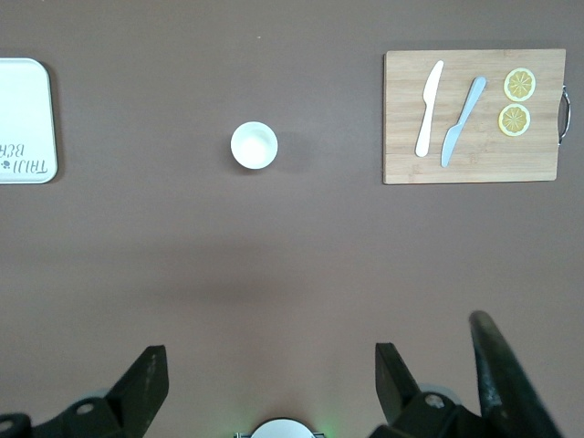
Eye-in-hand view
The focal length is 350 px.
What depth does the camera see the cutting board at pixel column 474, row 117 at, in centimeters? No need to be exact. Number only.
65
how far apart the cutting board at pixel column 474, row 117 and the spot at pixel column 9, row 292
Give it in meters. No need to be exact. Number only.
0.95
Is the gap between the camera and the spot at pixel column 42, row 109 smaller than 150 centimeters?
yes
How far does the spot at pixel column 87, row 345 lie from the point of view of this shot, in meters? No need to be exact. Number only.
0.70
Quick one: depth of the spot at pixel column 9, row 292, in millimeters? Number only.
682
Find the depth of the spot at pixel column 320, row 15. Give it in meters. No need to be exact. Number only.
0.63
